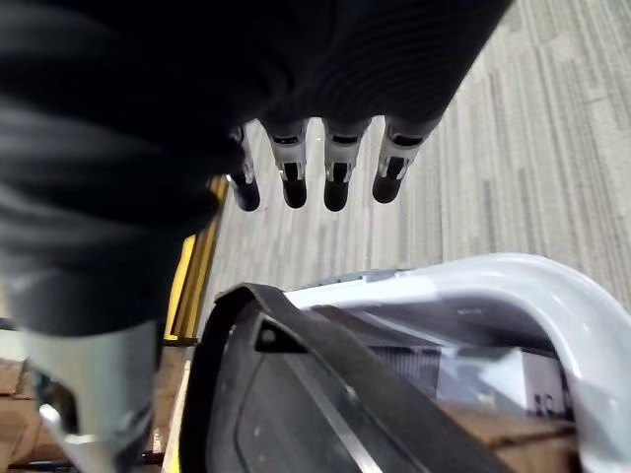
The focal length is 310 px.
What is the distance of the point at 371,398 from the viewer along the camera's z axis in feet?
0.33

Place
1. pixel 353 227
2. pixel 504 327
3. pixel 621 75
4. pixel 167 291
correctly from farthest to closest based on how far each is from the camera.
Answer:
1. pixel 353 227
2. pixel 621 75
3. pixel 504 327
4. pixel 167 291

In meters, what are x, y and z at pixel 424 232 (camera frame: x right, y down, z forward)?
(0.331, -0.051, 0.828)

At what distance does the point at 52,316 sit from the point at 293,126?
8.8 centimetres

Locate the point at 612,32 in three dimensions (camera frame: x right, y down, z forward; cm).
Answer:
(61.6, -43.2, 58.7)

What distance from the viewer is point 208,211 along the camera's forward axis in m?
0.08

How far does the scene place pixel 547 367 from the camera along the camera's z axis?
7.40 inches

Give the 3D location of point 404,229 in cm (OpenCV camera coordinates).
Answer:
(29.8, -6.3, 88.4)

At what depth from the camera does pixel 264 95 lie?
6.5 cm

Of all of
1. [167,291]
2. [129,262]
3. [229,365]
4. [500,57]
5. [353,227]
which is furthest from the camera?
[353,227]

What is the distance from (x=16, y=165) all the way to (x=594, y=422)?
0.687ft

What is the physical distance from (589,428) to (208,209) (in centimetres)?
17.8

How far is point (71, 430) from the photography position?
12.5 cm

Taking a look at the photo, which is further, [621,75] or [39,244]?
[621,75]

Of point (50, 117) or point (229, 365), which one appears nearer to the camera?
point (50, 117)

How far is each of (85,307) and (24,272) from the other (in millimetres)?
16

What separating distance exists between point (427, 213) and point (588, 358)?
74.6 cm

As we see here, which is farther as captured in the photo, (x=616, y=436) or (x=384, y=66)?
(x=616, y=436)

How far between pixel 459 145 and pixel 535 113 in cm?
16.8

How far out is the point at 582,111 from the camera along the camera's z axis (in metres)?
0.60

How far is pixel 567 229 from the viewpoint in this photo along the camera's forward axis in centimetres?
57.7

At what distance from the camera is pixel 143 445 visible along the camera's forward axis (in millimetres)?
146

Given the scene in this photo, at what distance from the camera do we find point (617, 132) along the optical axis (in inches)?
21.59
